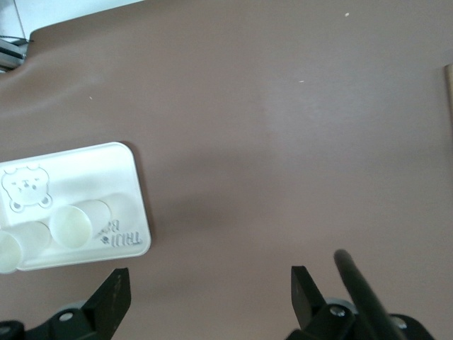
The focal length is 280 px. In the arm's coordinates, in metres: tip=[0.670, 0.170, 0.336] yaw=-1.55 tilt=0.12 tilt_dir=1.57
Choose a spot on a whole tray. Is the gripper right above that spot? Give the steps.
Whole tray: pixel (134, 184)
Where the gripper would land: (243, 182)
Offset right in the image ≈ -0.205 m
Offset up in the image ≈ -0.004 m
Image right, in the arm's axes = (cos(yaw), sin(yaw)) = (cos(-1.55), sin(-1.55)) = (0.021, -1.000)
Image up, in the arm's axes = (-sin(yaw), cos(yaw)) = (1.000, 0.021)
Move = offset right × image right + offset up × image up = -0.205 × (0.021, -1.000) + (-0.004) × (1.000, 0.021) = (-0.008, 0.205) m
New position = tip + move = (0.670, 0.170) + (-0.008, 0.205) = (0.662, 0.375) m
Length of the move = √((-0.008)² + 0.205²) = 0.205 m
Lined up (within 0.02 m)? 0.205 ≥ 0.02, so no
